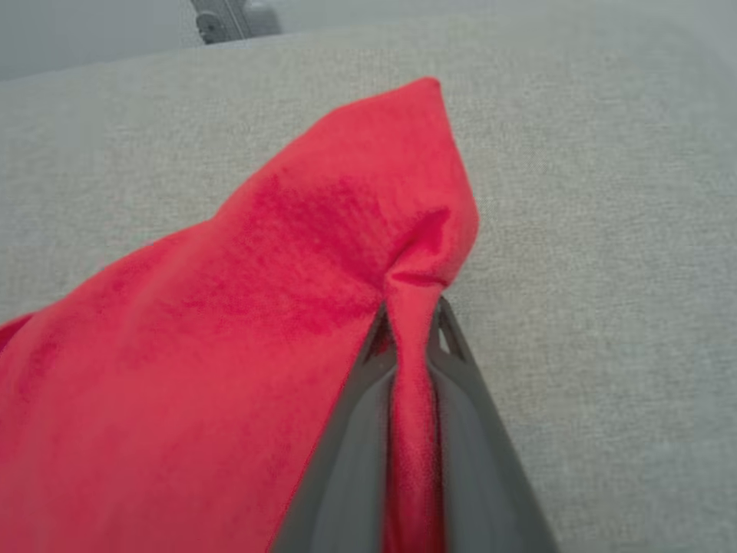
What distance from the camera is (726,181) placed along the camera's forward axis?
0.629ft

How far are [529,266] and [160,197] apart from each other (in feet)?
0.618

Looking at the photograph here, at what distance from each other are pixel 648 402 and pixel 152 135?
0.934 feet

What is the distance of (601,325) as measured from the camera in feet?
0.527

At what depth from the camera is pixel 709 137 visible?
206 mm

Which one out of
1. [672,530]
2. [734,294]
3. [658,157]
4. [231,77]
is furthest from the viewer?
[231,77]

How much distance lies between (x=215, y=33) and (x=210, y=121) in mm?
397

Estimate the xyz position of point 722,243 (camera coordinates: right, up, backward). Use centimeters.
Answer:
(18.1, 1.7, -17.6)

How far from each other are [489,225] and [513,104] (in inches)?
3.52

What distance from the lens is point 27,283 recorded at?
18.6 cm

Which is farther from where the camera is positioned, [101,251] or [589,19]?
[589,19]

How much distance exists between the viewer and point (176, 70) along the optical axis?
253 mm

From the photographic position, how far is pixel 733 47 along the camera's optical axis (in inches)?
19.68

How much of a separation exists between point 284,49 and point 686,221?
265 millimetres

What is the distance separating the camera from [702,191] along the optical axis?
189 millimetres

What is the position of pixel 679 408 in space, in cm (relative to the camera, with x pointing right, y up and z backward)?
(12.9, -5.5, -14.6)

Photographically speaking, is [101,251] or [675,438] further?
[101,251]

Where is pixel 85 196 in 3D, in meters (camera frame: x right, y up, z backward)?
(-0.148, 0.042, -0.207)

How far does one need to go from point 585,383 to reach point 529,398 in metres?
0.025

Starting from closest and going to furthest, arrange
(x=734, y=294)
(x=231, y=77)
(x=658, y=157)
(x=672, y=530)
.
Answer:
(x=672, y=530)
(x=734, y=294)
(x=658, y=157)
(x=231, y=77)

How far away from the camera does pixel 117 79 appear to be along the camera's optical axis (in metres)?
0.255

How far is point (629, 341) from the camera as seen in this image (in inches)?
6.20

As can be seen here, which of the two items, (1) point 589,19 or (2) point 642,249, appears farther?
(1) point 589,19
